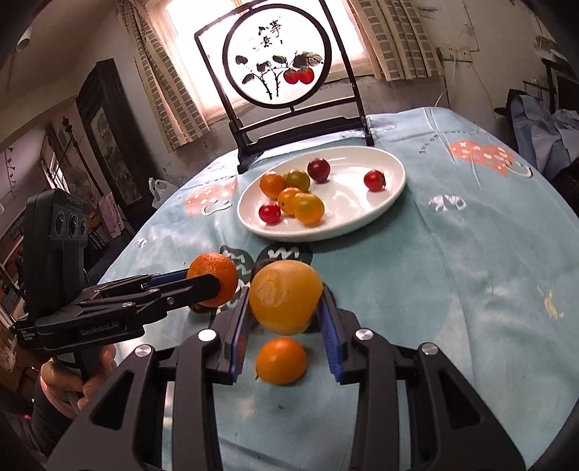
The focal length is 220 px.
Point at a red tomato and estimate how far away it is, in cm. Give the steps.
Location: (270, 213)
Edge pixels: (258, 213), (280, 213)
Apparent span = 280 - 258 = 22 px
Real span: about 3.1 cm
Distance from the camera = focal length * real span / apparent span = 220 * 3.1 / 22 = 31.0 cm
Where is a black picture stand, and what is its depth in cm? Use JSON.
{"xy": [250, 149], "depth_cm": 60.6}
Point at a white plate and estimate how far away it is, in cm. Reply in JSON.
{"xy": [353, 207], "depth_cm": 28.5}
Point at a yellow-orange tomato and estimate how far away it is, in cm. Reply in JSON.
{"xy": [282, 360], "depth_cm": 13.9}
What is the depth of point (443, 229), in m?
0.193
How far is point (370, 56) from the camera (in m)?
0.689
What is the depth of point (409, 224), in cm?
22.7
